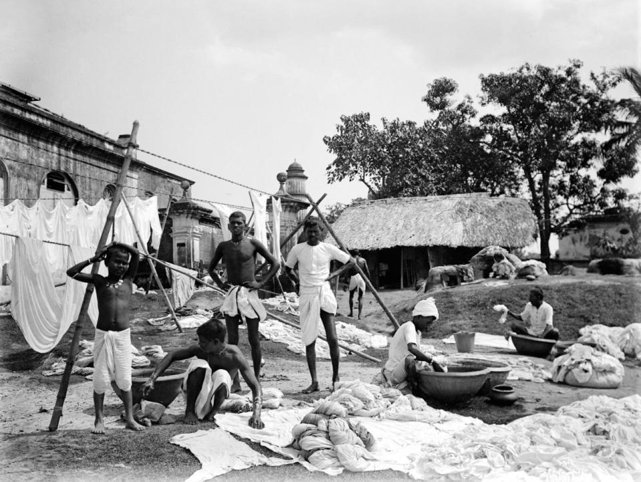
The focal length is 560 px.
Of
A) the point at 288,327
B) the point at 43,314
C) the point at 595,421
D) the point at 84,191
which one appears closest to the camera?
the point at 595,421

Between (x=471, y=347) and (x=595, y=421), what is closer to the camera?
(x=595, y=421)

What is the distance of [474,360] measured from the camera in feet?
19.9

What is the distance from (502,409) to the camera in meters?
4.79

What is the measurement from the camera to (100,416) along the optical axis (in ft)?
12.4

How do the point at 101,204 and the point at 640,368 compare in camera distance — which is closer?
the point at 640,368

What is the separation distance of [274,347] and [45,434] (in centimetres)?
459

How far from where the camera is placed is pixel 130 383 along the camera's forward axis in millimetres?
3869

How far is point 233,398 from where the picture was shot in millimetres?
4492

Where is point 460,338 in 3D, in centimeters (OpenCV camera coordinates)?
(198, 138, 788)

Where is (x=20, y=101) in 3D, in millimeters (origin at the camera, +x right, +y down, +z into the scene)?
(-6312, -2921, 11719)

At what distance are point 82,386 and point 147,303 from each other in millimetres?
6316

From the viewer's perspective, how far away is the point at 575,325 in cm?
1024

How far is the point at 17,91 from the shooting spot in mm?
11461

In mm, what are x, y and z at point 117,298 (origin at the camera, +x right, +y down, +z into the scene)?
(-1405, 397, 3850)

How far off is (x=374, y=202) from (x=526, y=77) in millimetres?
6682

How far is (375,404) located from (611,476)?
5.54 ft

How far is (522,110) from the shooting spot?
1934 centimetres

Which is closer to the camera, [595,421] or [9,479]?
[9,479]

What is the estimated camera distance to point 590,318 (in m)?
10.4

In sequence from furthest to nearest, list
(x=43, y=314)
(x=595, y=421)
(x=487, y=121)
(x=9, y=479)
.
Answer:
1. (x=487, y=121)
2. (x=43, y=314)
3. (x=595, y=421)
4. (x=9, y=479)

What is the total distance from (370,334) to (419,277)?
8901 mm

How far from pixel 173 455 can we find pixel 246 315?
1780mm
